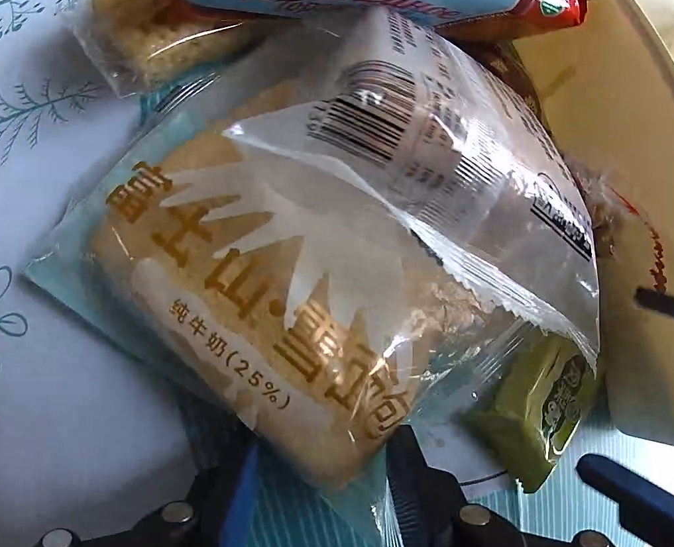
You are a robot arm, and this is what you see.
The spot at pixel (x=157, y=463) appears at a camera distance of 0.101m.
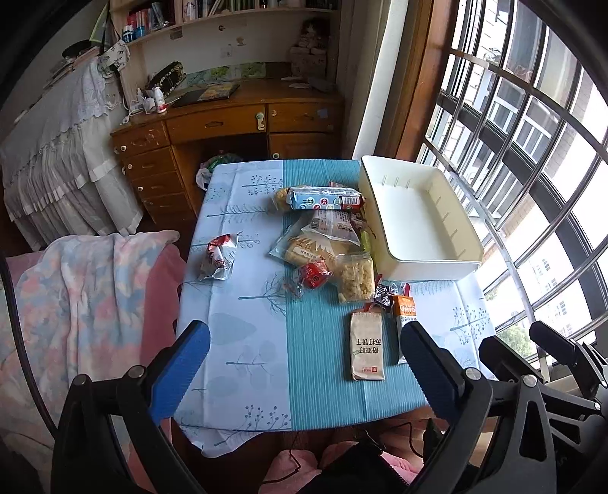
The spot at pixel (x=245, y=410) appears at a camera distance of 0.300m.
